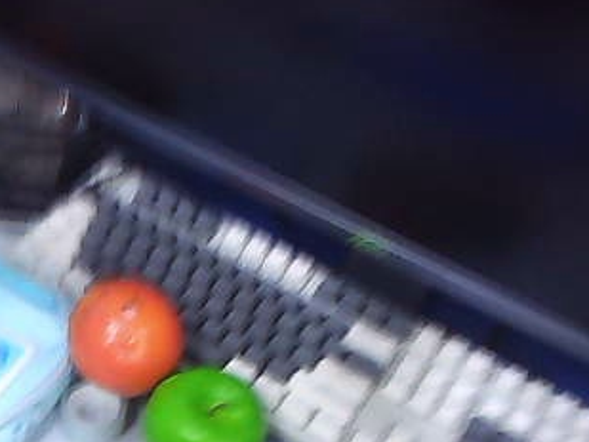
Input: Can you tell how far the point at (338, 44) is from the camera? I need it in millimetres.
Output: About 454 millimetres from the camera.
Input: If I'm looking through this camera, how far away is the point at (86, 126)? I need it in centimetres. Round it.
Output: It's about 71 centimetres away.
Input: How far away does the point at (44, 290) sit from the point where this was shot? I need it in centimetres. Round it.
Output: 62 centimetres.
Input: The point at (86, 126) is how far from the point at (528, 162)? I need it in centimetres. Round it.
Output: 39 centimetres
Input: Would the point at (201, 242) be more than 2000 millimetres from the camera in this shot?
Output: No
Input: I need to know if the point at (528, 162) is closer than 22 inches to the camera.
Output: Yes
